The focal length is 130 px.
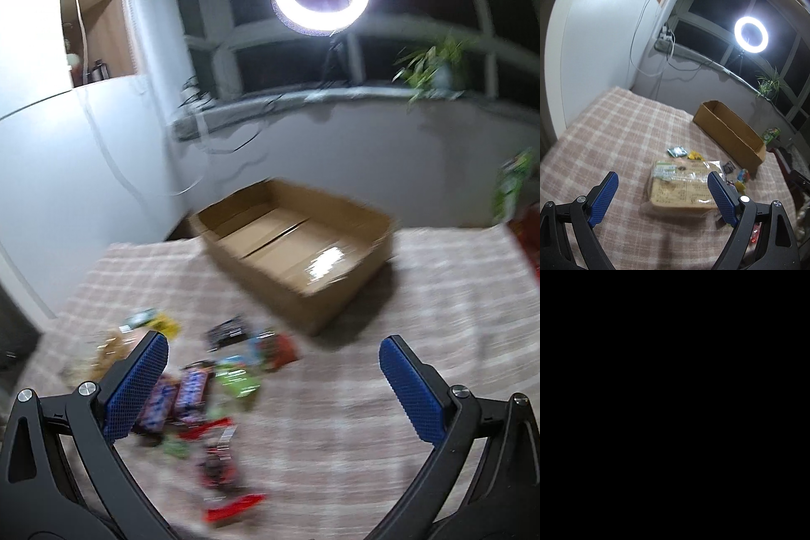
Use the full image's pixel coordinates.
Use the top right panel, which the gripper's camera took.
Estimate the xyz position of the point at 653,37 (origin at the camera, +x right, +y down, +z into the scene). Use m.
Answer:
(-0.109, -0.563, 0.571)

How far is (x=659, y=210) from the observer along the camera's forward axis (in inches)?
5.72

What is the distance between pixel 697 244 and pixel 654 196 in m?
0.113

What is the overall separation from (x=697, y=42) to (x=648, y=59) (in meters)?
0.911

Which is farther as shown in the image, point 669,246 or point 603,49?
point 603,49

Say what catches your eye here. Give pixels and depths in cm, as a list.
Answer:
- pink plaid cloth (616,133): 24.2 cm
- small green packet (677,151): 27.3 cm

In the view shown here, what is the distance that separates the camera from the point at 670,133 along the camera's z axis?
0.313 meters

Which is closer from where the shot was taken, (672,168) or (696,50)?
(672,168)

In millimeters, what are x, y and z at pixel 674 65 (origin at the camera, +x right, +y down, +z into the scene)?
(3, -413, 676)

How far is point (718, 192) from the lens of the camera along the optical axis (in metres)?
0.088

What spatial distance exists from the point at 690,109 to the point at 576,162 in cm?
78.1

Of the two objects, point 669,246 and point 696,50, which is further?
point 696,50

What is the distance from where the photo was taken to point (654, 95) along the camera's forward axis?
0.804 meters

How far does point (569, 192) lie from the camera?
12.3cm

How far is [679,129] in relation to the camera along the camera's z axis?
1.114ft

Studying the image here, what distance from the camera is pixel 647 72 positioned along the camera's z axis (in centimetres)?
70.8

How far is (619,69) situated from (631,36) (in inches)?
5.33

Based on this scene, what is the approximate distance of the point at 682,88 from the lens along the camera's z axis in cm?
76.7
